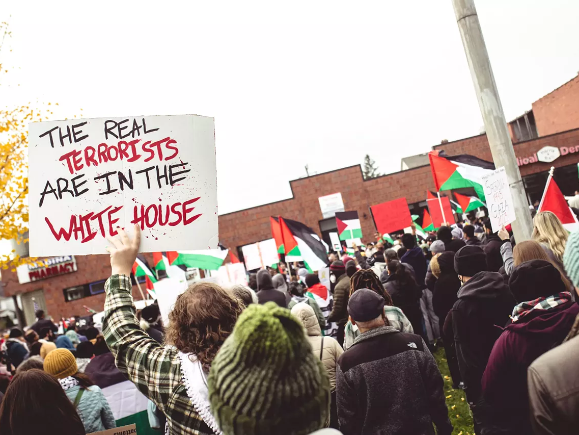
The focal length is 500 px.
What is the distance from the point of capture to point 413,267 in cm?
881

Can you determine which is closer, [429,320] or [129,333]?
[129,333]

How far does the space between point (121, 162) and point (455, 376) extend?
477 cm

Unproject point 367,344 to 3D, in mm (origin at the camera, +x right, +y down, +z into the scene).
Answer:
(509, 826, 3249)

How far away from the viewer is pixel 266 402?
1.22m

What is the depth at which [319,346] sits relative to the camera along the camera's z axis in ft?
13.4

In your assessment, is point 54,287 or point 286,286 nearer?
point 286,286

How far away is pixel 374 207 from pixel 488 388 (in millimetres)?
12686

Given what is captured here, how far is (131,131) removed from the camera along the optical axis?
2760 millimetres

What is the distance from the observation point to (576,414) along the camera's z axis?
151cm

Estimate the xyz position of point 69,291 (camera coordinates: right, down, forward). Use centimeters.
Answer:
(-1689, 566, 3842)

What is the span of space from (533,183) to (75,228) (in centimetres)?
3920

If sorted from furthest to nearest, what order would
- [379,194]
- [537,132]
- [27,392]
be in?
[537,132]
[379,194]
[27,392]

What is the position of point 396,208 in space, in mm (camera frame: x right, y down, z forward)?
(3210, -274, 15023)

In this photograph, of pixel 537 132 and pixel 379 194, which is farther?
pixel 537 132

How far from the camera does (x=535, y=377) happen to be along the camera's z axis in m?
1.59

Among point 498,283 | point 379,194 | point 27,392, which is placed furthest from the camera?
point 379,194

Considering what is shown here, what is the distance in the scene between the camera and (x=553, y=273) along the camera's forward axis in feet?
8.90

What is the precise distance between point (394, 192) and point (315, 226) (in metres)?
6.41

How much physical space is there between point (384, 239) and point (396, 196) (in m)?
19.1

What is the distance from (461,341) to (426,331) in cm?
487

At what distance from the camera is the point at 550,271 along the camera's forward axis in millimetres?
2709

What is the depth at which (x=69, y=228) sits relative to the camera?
8.70 ft
